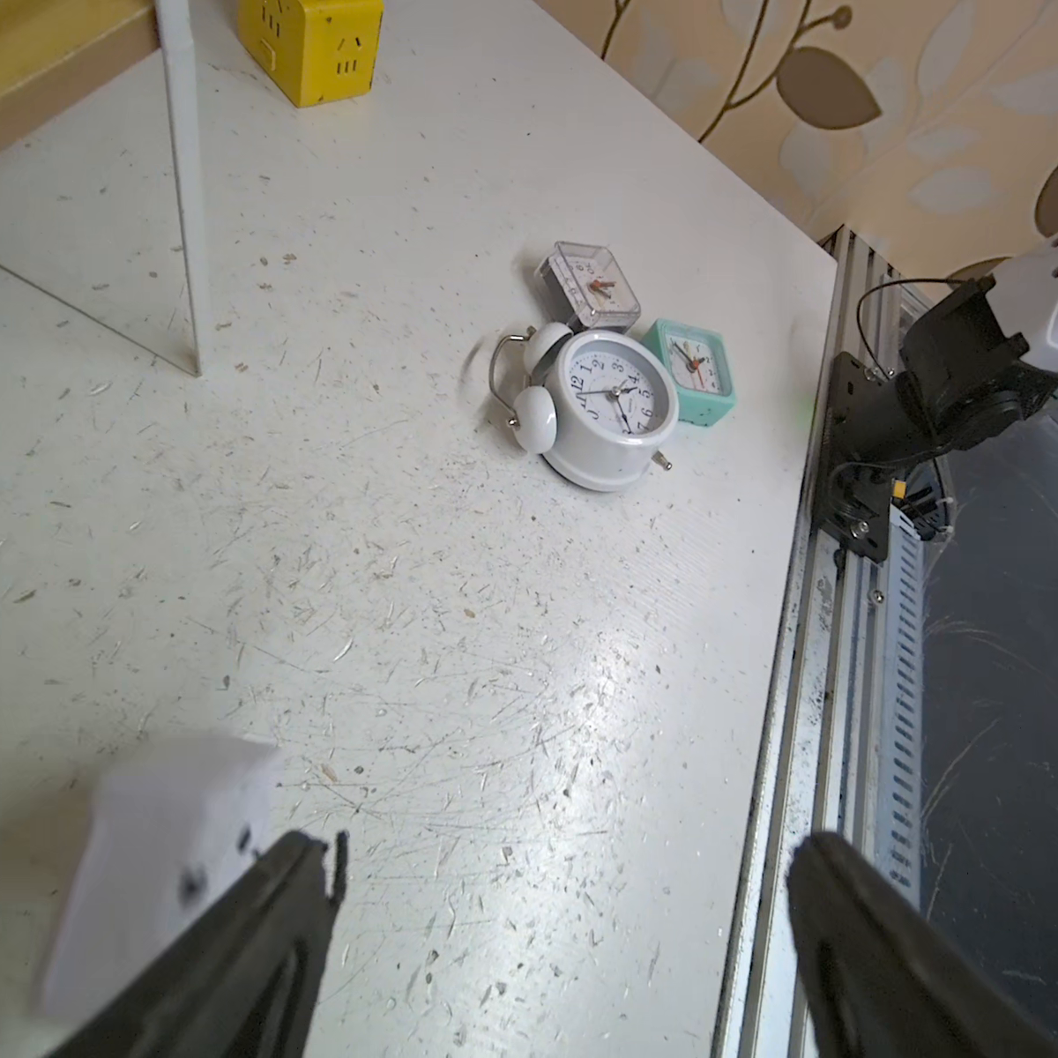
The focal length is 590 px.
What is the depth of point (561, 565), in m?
0.338
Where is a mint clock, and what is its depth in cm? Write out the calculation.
Location: (686, 346)
Endpoints: (673, 321), (719, 418)
Size in pixels = sqrt((719 - 673)**2 + (418 - 321)**2) = 107 px
Actual size ~ 7.4 cm
Distance = focal length * actual size / size in pixels = 590 * 7.4 / 107 = 40.8 cm
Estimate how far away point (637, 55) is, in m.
0.630
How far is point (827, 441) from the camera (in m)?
0.486
